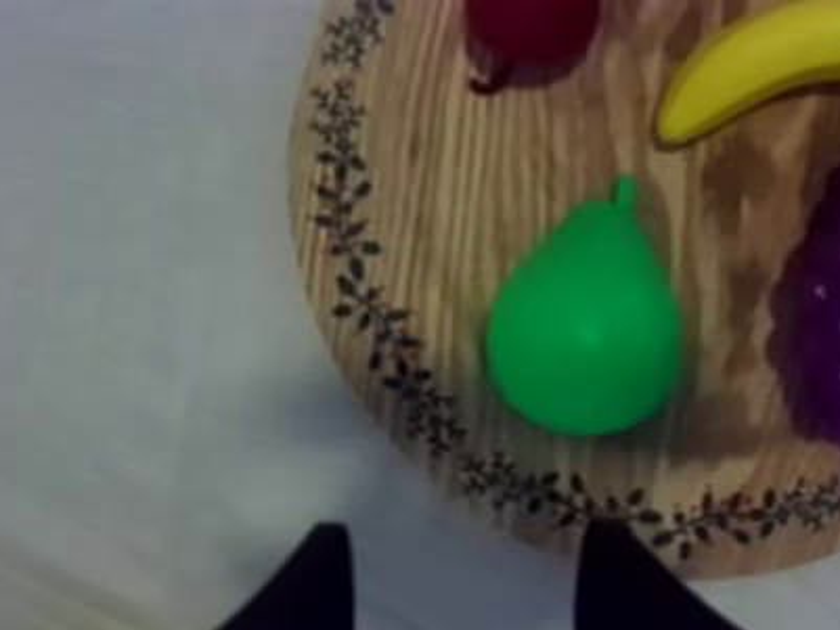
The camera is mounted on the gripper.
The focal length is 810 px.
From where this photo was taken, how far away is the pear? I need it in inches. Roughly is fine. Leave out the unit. 10
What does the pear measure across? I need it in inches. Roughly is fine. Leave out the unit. 3
